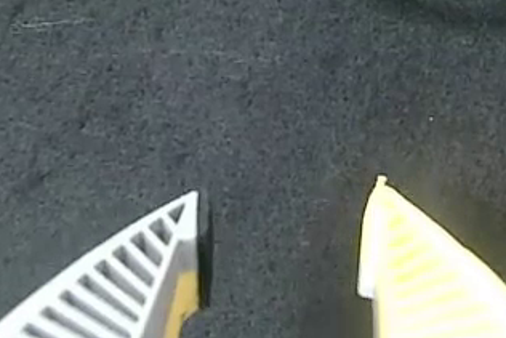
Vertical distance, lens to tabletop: 6.6 inches.
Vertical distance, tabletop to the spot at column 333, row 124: 0.0 inches.
